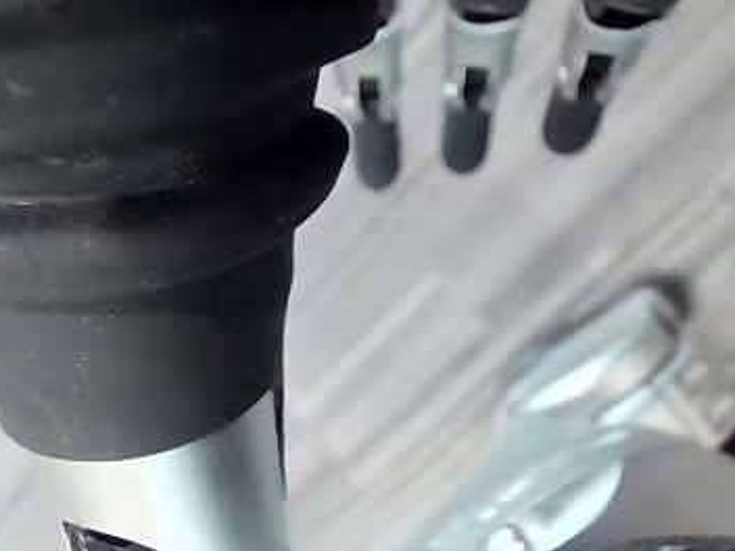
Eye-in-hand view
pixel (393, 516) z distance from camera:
616 mm
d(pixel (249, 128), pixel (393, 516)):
613 mm
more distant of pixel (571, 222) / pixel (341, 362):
pixel (341, 362)
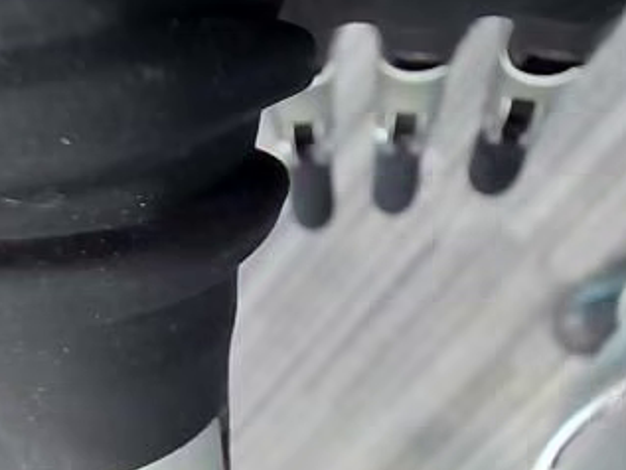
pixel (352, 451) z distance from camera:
562 mm
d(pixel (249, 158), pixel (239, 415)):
581 mm
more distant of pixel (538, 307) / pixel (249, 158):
pixel (538, 307)
